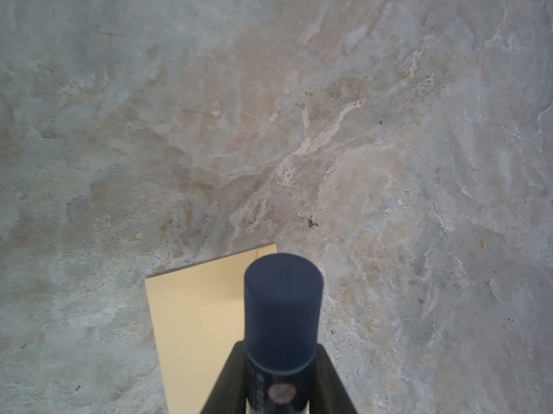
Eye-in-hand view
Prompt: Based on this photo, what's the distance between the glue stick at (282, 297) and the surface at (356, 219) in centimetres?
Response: 17.1

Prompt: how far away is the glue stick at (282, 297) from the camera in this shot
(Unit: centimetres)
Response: 6.5

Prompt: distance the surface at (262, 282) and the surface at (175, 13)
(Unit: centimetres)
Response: 27.4

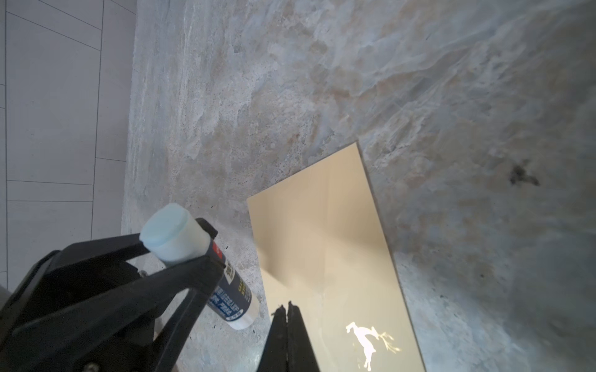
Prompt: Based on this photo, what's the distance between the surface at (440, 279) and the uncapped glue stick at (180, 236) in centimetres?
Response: 12.9

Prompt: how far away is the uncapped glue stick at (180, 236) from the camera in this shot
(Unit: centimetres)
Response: 9.5

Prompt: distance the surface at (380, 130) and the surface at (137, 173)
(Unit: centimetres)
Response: 45.7

